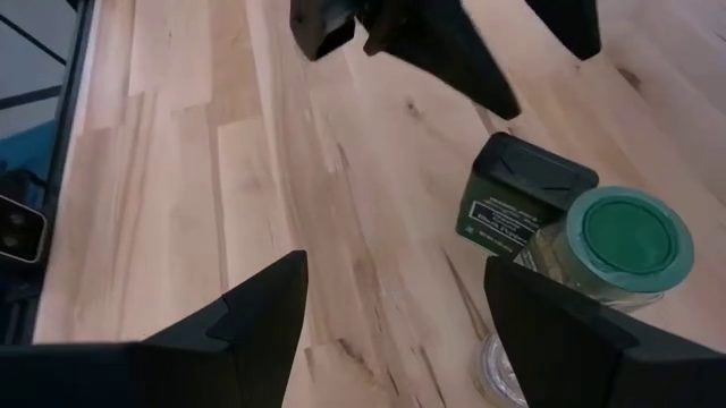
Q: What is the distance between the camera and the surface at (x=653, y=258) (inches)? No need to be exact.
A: Around 5 inches.
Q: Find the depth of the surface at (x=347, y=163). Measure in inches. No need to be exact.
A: Around 12 inches.
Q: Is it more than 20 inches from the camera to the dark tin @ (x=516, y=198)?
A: No.
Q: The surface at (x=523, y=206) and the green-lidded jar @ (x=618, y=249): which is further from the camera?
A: The surface at (x=523, y=206).
